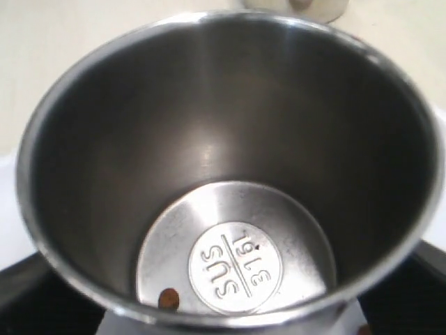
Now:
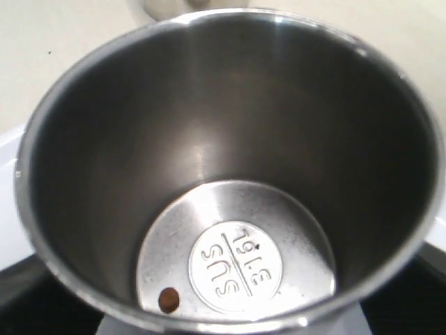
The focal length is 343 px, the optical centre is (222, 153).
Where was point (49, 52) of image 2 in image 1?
hidden
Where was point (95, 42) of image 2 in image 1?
hidden
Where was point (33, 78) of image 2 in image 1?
hidden
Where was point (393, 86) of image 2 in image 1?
moved
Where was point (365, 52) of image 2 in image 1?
moved
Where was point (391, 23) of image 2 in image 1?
out of view
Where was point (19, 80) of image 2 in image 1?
hidden
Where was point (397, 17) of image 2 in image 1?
out of view
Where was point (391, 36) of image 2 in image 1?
out of view
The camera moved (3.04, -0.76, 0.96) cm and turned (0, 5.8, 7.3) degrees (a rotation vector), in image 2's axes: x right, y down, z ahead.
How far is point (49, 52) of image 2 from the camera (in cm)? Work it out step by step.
Same point in image 1: hidden, so can't triangulate
Depth by eye ~ 21.9 cm
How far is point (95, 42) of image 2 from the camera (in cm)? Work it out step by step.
Same point in image 1: hidden, so can't triangulate
Depth by eye ~ 22.4 cm
